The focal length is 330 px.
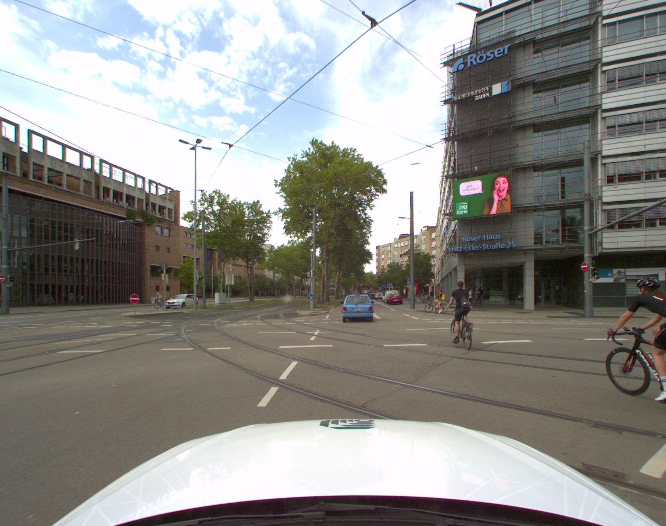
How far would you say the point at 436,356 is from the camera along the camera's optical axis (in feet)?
25.8

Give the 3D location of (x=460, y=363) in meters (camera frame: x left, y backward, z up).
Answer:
(-2.77, -7.01, -2.16)

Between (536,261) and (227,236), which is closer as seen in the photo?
(536,261)

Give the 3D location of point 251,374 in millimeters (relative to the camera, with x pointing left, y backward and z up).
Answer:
(1577, -6413, -2171)

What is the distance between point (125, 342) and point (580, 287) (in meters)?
31.1

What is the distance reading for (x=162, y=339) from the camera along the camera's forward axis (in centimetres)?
1190

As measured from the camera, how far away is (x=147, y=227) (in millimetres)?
55080

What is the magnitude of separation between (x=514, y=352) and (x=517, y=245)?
19.9 m

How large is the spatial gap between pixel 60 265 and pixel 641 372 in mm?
49252

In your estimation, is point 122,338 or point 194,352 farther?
point 122,338

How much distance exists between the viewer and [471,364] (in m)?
6.85

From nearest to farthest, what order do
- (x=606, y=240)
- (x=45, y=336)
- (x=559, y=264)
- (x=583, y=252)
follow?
(x=45, y=336), (x=606, y=240), (x=583, y=252), (x=559, y=264)

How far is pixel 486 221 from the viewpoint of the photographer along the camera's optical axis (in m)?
28.0

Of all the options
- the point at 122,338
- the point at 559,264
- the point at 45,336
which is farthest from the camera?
the point at 559,264

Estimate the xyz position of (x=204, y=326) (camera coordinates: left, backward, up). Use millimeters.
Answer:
(6296, -16373, -3121)

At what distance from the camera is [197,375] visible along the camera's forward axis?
6336 millimetres

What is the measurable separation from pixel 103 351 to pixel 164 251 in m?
53.7

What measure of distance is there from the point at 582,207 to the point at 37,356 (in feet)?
106

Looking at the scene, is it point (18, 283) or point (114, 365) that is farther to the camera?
point (18, 283)

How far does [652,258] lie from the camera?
23.9 metres

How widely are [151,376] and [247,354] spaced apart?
8.70 ft

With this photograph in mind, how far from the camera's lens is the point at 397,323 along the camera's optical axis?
15.6m

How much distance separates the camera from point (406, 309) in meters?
31.9
